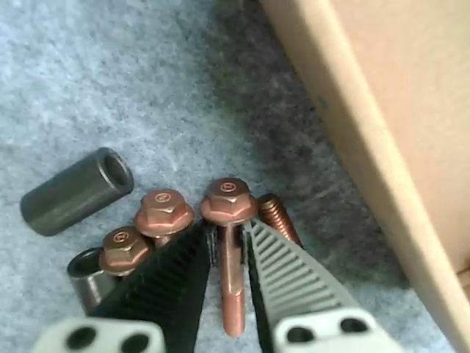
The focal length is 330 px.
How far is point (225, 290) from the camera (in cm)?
12.9
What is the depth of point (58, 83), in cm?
10.6
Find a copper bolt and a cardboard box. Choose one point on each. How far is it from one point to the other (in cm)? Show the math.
Copper bolt: pixel (164, 215), depth: about 11.1 cm
Cardboard box: pixel (382, 65), depth: about 10.1 cm
Offset in the image plane: about 8.3 cm
Depth offset = 11.1 - 10.1 = 1.0 cm
Straight-line distance = sqrt(offset in the image plane^2 + depth offset^2) = sqrt(8.3^2 + 1.0^2) = 8.4 cm
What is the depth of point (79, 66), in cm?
10.4
